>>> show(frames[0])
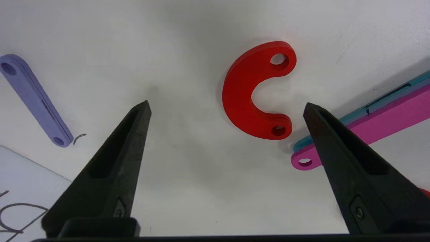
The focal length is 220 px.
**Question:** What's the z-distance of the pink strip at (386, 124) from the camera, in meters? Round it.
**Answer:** 0.13m

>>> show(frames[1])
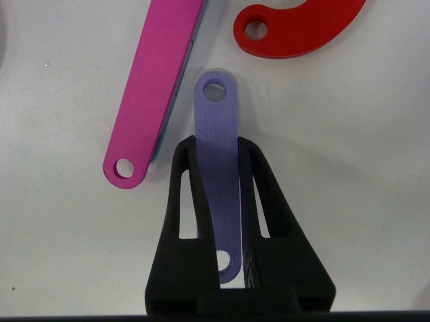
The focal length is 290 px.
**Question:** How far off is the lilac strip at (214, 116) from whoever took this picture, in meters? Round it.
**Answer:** 0.12m

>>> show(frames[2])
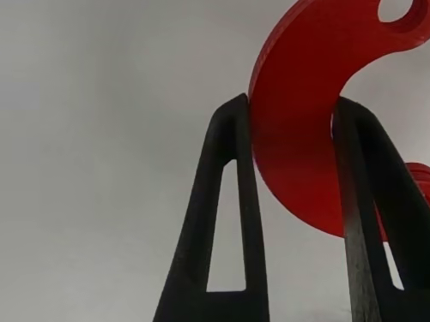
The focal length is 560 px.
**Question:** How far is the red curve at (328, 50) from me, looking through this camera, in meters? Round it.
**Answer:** 0.12m

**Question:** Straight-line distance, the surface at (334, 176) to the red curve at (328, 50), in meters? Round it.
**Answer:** 0.03m

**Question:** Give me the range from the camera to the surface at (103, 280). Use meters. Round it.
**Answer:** 0.22m

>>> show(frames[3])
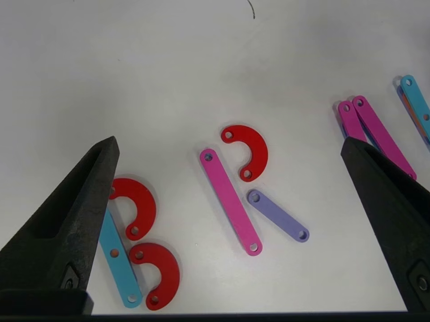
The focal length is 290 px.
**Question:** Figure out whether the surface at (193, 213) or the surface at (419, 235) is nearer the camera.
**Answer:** The surface at (419, 235)

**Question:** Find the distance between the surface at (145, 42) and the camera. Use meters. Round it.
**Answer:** 0.34m

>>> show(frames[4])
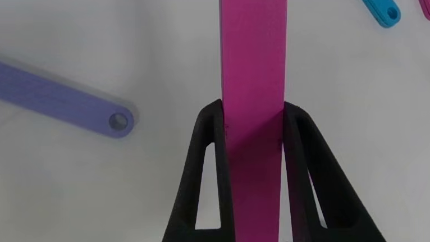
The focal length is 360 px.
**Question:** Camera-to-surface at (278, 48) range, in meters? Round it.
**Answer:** 0.11m

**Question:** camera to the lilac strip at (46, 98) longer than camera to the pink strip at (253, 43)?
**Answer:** Yes

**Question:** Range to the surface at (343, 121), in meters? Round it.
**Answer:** 0.26m

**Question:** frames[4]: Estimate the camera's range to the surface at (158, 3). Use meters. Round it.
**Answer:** 0.23m

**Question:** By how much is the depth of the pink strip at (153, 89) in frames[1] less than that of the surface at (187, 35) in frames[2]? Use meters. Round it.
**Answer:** 0.07m

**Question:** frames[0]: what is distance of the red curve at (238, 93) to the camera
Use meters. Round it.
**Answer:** 0.14m

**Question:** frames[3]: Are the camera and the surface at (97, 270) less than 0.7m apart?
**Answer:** Yes

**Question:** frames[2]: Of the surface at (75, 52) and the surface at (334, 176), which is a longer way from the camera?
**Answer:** The surface at (75, 52)

